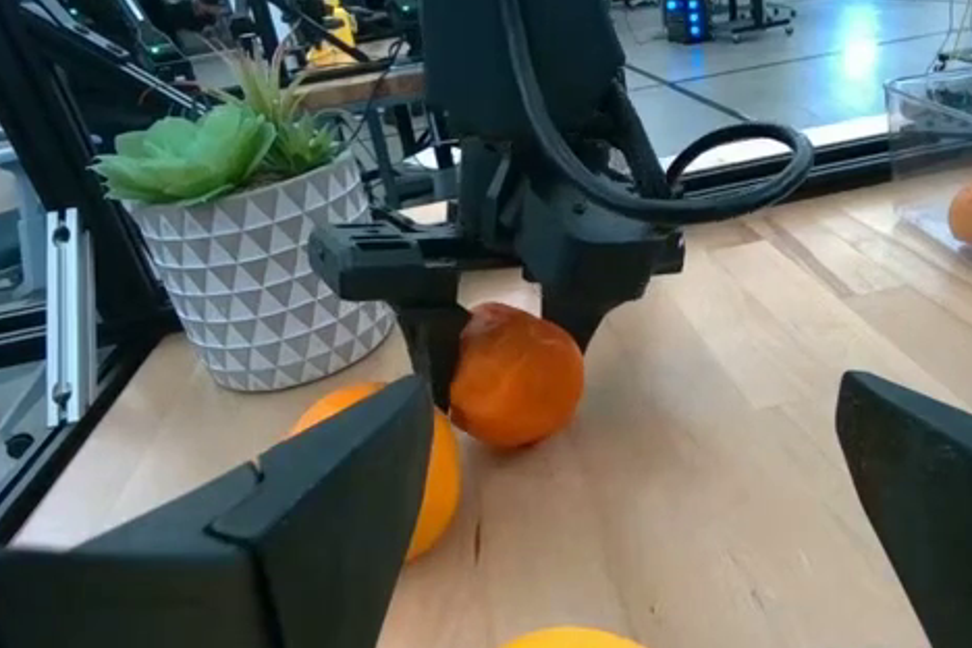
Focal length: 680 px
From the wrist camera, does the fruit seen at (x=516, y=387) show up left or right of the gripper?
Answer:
Left
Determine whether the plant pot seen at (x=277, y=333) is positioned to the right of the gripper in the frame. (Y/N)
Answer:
N
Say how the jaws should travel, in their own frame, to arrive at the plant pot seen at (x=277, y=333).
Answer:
8in to the left; 4in down; 10in forward
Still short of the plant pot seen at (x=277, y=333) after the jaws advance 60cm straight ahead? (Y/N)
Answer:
N
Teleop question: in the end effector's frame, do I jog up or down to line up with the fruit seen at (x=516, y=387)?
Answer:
Down
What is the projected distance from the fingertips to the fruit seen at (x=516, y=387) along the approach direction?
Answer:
Roughly 7in
